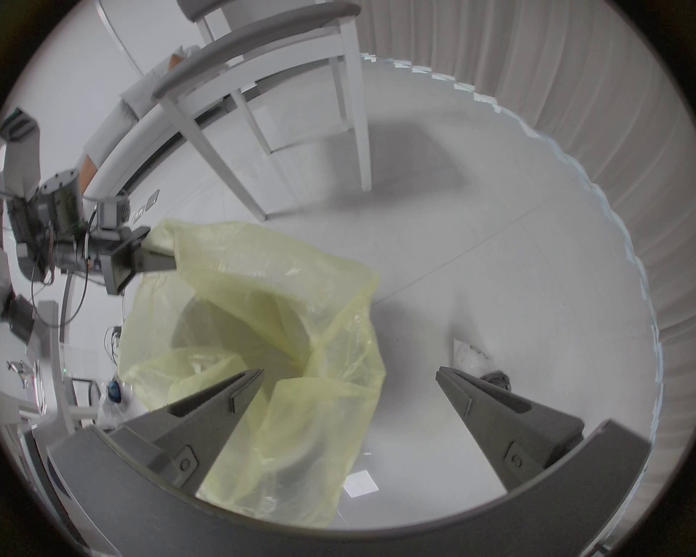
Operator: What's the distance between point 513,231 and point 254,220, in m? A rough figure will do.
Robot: roughly 0.77 meters
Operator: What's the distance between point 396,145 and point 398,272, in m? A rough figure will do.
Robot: roughly 0.48 meters
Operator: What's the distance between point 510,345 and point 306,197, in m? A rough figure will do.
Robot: roughly 0.67 meters
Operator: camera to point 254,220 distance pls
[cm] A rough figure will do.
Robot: 55 centimeters.
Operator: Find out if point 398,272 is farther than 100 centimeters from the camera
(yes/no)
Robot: no
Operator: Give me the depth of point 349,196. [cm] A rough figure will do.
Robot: Roughly 52 centimeters.
